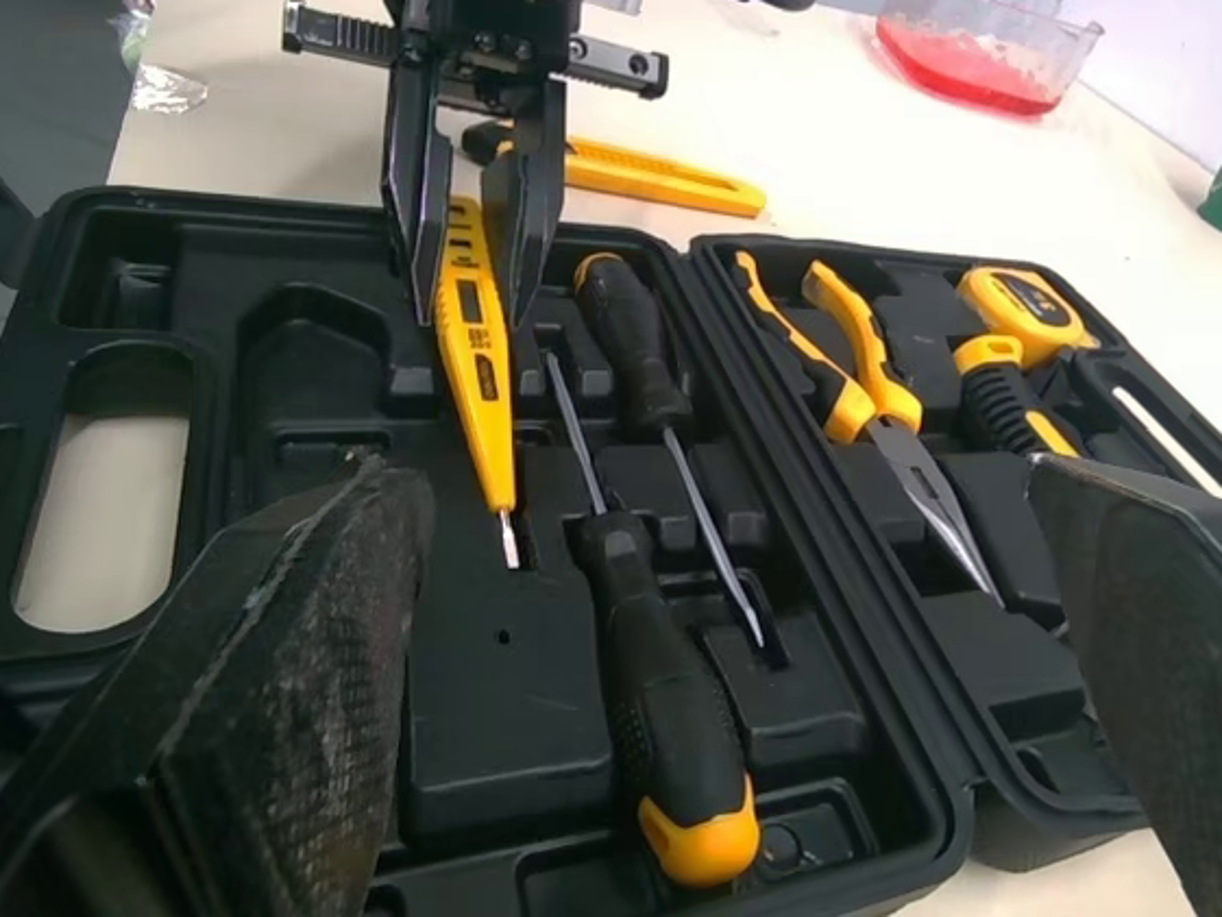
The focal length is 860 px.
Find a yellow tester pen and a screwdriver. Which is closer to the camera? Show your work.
Yellow tester pen: at (471, 327), depth ~ 23.6 cm
Screwdriver: at (617, 301), depth ~ 27.8 cm
Depths: 23.6 < 27.8
Answer: yellow tester pen
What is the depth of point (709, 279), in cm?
30.4
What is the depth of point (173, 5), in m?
0.415
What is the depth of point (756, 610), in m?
0.210
